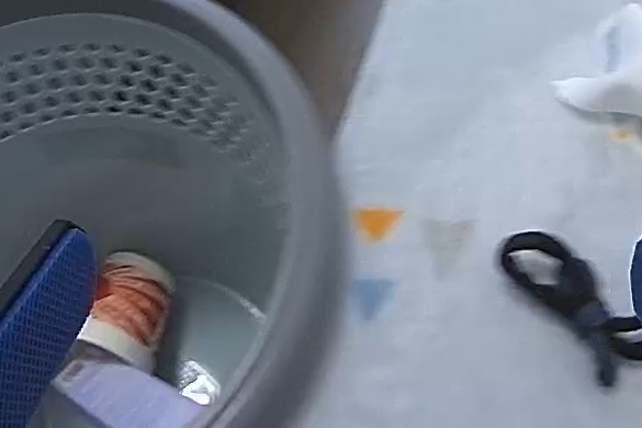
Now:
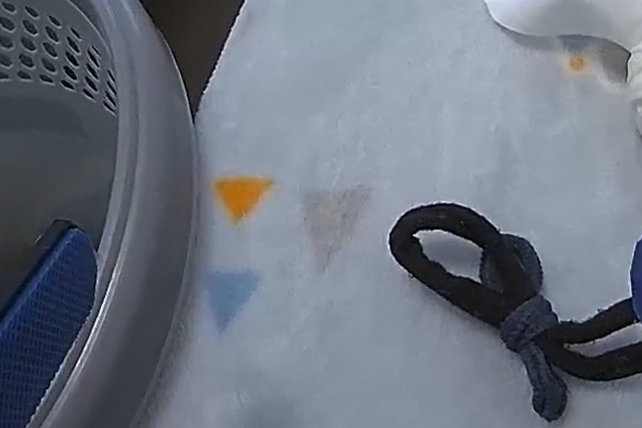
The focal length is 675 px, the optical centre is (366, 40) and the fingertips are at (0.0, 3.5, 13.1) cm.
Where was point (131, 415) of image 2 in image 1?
[299, 384]
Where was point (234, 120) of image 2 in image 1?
[366, 163]
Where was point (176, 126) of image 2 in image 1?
[322, 164]
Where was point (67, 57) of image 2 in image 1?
[188, 100]
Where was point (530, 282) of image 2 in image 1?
[592, 289]
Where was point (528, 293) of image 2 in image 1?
[590, 296]
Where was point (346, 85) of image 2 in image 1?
[451, 140]
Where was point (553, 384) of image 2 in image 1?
[609, 360]
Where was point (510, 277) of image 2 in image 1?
[579, 285]
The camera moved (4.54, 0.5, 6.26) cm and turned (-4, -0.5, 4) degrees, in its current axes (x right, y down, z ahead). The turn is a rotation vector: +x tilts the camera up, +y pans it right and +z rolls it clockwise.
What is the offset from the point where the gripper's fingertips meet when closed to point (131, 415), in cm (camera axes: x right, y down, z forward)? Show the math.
Match in image 1: (299, 384)
Lens distortion: too large to triangulate
Depth ≈ 13.8 cm
Right of the camera ≈ -5.7 cm
Down from the camera ≈ 9.1 cm
Offset = (right, down, depth) - fingertips = (-5.7, 9.1, 13.8) - (0.0, 3.5, 13.1) = (-5.7, 5.6, 0.7) cm
Would closing now pinch that exact spot? no
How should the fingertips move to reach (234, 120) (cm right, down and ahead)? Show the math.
Match in image 1: (366, 163)
Lens distortion: small
Without the rotation = (366, 163) rotated by (4, 0.5, -4) degrees = (379, 114)
Parallax in x = 379 - 234 = 145 px
Pixels from centre = 379 - 366 = 13 px
Depth = (focal length · move right - pixels from centre · move ahead) / parallax = (675 · 4.54 - 13 · 6.26) / 145 = (3064.5 - 81.38) / 145 = 2983.12 / 145 = 20.6 cm
Right of the camera = (x - centre x) · depth / focal length = (234 - 366) · 20.6 / 675 = -4.0 cm
Down from the camera = (y - centre y) · depth / focal length = (120 - 40) · 20.6 / 675 = 2.4 cm
Offset = (right, down, depth) - fingertips = (-4.0, 2.4, 20.6) - (0.0, 3.5, 13.1) = (-4.0, -1.1, 7.5) cm
Would closing now pinch that exact spot? no
